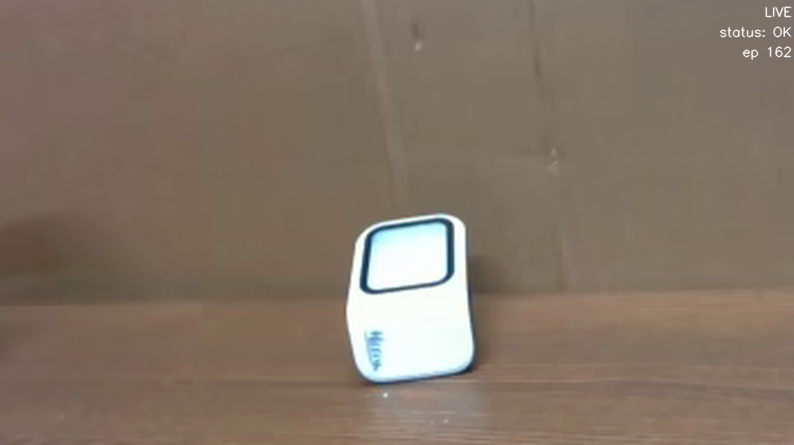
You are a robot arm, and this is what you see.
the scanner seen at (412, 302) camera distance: 52 centimetres
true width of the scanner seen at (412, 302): 9 centimetres
